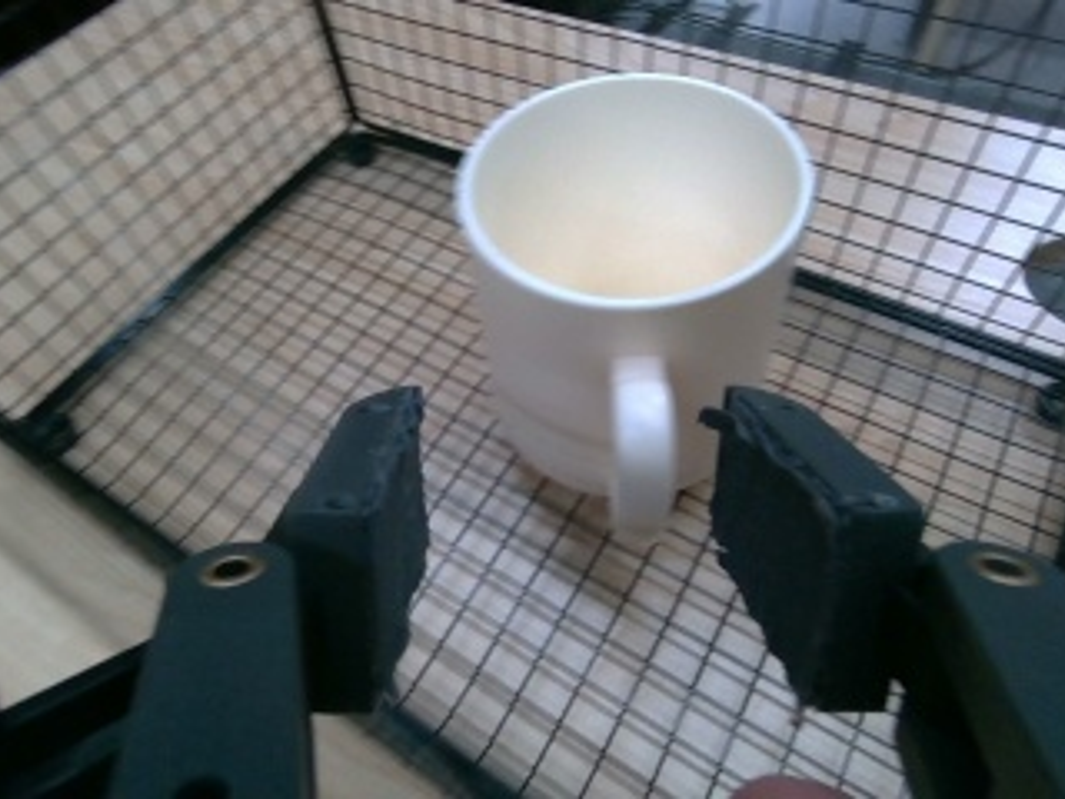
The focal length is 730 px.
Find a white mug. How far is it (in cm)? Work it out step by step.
Pixel: (634, 191)
Edge pixels: (554, 477), (664, 79)
Size in the image = √((664 - 554)² + (477 - 79)²) = 413 px
Actual size ≈ 10.9 cm
Distance = focal length · actual size / size in the image = 730 · 10.9 / 413 = 19.3 cm
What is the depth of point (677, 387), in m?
0.164
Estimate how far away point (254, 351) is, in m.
0.280
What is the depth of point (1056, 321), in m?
0.242
